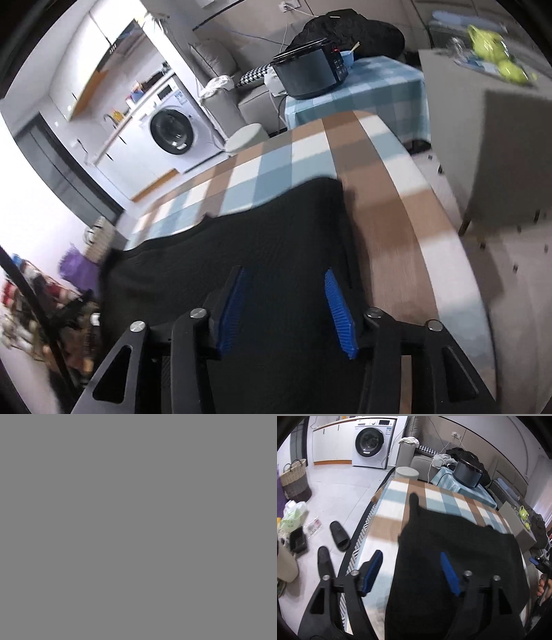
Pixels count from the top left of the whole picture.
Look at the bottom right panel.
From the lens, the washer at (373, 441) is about 131 centimeters away.
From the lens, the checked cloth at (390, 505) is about 31 centimeters away.
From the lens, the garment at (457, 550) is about 23 centimeters away.
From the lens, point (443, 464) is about 121 centimeters away.
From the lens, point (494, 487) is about 177 centimeters away.
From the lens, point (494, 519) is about 45 centimeters away.
